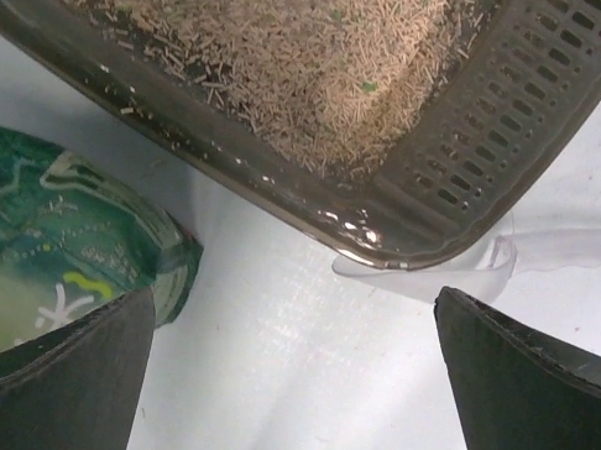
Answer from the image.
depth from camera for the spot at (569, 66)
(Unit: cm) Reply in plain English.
The distance from the camera to the spot at (569, 66) is 24.9 centimeters.
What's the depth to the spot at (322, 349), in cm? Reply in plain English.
The range from the camera to the spot at (322, 349) is 36.0 centimeters.
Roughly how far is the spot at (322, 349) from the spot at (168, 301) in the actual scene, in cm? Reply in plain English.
The 3D distance between the spot at (322, 349) and the spot at (168, 301) comes to 12.6 centimeters.
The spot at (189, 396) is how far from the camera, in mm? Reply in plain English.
The distance between the lens and the spot at (189, 396) is 364 millimeters.
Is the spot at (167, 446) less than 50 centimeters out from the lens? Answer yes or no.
yes
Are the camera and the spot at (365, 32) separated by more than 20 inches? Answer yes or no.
no
